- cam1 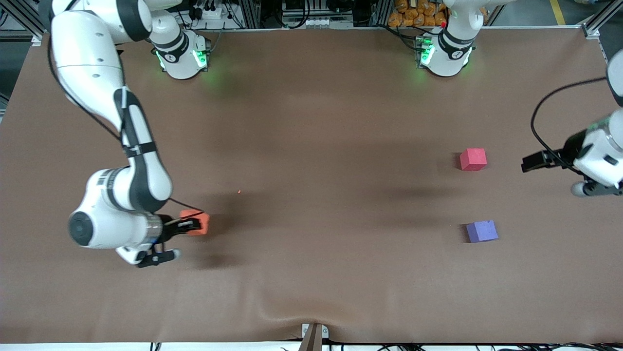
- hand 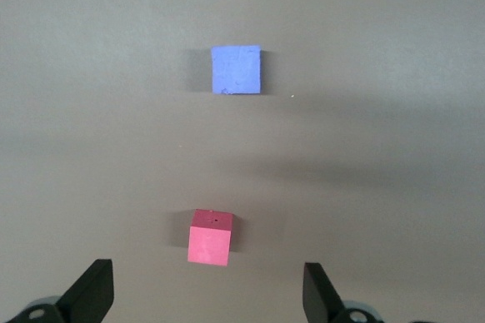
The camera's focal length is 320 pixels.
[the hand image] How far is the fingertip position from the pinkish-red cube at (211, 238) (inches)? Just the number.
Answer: 12.3
